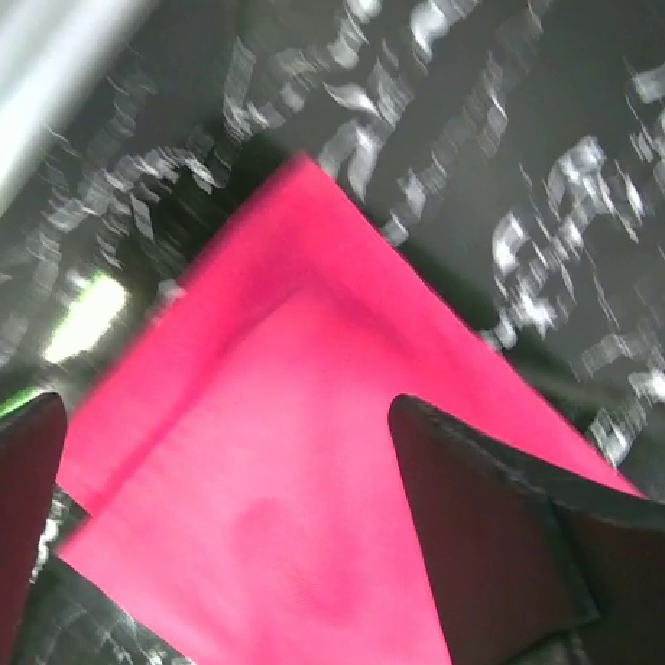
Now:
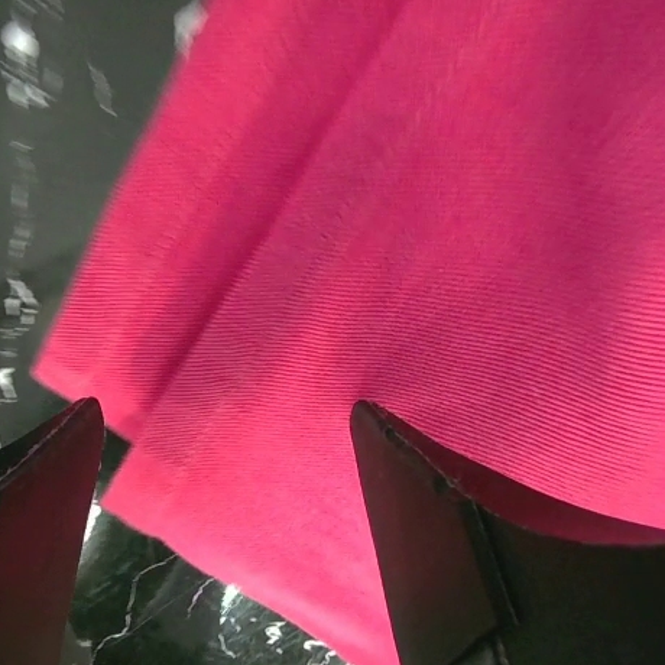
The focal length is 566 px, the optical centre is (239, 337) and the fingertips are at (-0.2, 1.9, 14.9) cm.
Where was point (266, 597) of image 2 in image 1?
[162, 626]
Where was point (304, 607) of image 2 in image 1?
[183, 636]
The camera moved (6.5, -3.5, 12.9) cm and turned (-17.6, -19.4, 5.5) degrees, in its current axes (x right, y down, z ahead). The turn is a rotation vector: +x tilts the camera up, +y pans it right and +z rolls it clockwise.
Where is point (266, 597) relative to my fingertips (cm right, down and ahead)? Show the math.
In image 1: (162, 626)
Lens distortion: small
With the camera's turn undone = (162, 626) rotated by (17.6, 19.4, -5.5) degrees = (373, 430)
Shift in y = 430 - 597 = -167 px
Pixels from centre = 430 - 337 = 93 px
Depth = (focal length · move down - pixels from centre · move ahead) / shift = (566 · (-3.5) - 93 · 12.9) / (-167) = (-1981 - 1199.7) / (-167) = -3180.7 / (-167) = 19.0 cm
Right of the camera = (x - centre x) · depth / focal length = (266 - 239) · 19.0 / 566 = 0.9 cm
Down from the camera = (y - centre y) · depth / focal length = (597 - 337) · 19.0 / 566 = 8.7 cm
From the fingertips = (right, down, depth) - fingertips = (0.9, 8.7, 19.0) - (-0.2, 1.9, 14.9) = (1.1, 6.8, 4.1) cm
Between the fingers? no
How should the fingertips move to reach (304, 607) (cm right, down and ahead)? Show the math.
In image 1: (183, 636)
Lens distortion: small
With the camera's turn undone = (183, 636) rotated by (17.6, 19.4, -5.5) degrees = (394, 438)
Shift in y = 438 - 607 = -169 px
Pixels from centre = 438 - 337 = 101 px
Depth = (focal length · move down - pixels from centre · move ahead) / shift = (566 · (-3.5) - 101 · 12.9) / (-169) = (-1981 - 1302.9) / (-169) = -3283.9 / (-169) = 19.4 cm
Right of the camera = (x - centre x) · depth / focal length = (304 - 239) · 19.4 / 566 = 2.2 cm
Down from the camera = (y - centre y) · depth / focal length = (607 - 337) · 19.4 / 566 = 9.3 cm
From the fingertips = (right, down, depth) - fingertips = (2.2, 9.3, 19.4) - (-0.2, 1.9, 14.9) = (2.4, 7.4, 4.5) cm
Between the fingers? no
